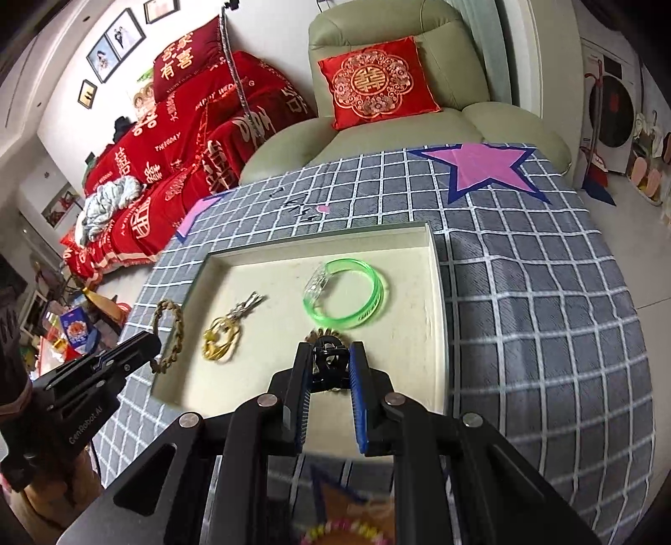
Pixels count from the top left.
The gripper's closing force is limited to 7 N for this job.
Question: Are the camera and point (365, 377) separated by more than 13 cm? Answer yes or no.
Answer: no

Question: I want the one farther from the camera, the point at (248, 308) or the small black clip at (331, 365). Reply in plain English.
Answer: The point at (248, 308) is farther.

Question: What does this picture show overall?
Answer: A black two-jawed gripper reaches towards a shallow tray of bands and small accessories on a checked cloth, with a green armchair and a red-covered sofa behind it.

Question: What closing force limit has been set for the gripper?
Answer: The closing force limit is 7 N.

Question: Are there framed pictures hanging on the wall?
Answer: Yes, there are.

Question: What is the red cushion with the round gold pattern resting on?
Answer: The green armchair

